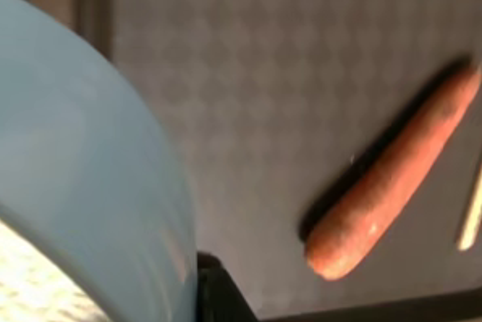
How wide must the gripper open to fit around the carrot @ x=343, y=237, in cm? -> Around 2.3 centimeters, I'd say.
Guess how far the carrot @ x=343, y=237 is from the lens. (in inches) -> 10.4 inches or so.
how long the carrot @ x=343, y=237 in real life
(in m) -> Maybe 0.131 meters.
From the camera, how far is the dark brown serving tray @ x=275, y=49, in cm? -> Estimated at 24.8 centimeters.
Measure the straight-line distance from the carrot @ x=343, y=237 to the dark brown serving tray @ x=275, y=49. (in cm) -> About 10.1 centimeters apart.
